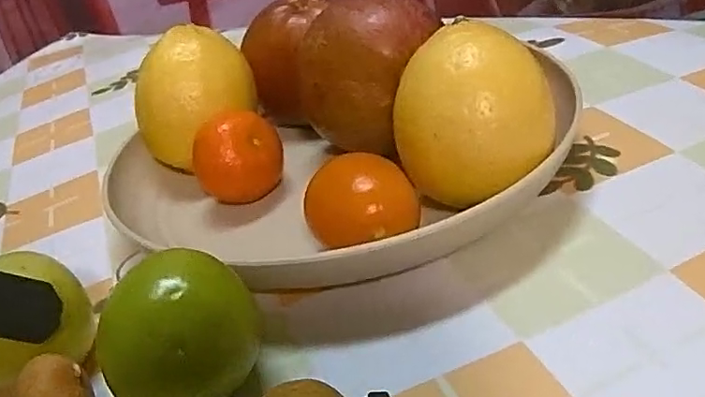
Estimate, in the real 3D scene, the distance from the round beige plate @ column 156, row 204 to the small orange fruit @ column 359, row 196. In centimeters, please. 11.6 centimeters
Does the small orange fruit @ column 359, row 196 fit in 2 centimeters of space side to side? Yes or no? no
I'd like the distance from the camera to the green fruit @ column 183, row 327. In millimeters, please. 176 millimeters
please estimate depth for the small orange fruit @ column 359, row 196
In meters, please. 0.216 meters
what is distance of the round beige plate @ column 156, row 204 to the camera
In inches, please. 11.7 inches
